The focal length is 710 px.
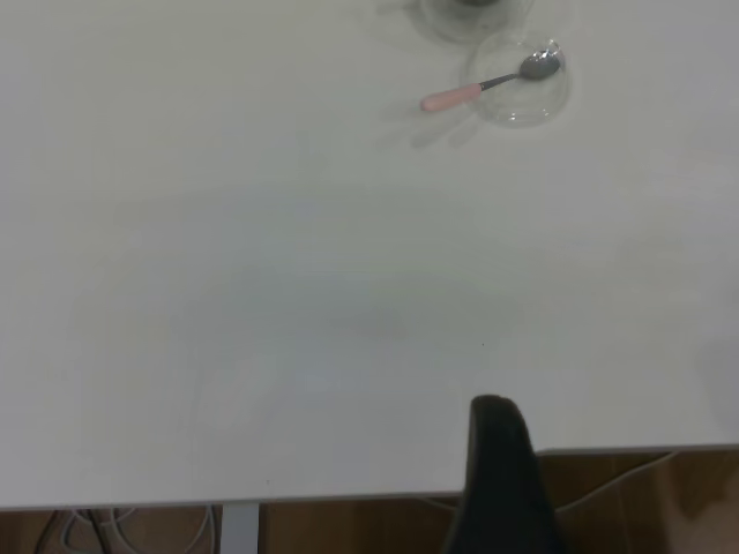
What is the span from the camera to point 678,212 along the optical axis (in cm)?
53.5

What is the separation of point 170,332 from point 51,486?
0.12 m

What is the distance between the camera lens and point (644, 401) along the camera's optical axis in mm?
476

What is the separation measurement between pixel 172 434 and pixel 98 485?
5.3 cm

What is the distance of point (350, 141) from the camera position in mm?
560

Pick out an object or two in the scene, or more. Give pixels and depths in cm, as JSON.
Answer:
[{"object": "spoon", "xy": [462, 96], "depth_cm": 57.6}]

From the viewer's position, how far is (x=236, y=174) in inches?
21.45

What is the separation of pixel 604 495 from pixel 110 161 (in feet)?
3.07

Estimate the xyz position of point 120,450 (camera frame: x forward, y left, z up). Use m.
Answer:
(0.458, 0.165, -0.107)

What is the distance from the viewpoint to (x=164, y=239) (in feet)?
1.71

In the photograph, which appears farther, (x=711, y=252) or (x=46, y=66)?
(x=46, y=66)

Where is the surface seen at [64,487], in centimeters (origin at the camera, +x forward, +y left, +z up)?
(44.8, 19.6, -12.7)

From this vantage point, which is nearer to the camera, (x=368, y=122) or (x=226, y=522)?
(x=368, y=122)

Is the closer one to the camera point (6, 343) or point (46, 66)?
point (6, 343)

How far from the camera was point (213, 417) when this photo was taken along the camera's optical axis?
467mm

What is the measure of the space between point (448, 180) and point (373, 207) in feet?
0.21

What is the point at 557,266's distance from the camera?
516 mm

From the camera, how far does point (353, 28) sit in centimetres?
61.0
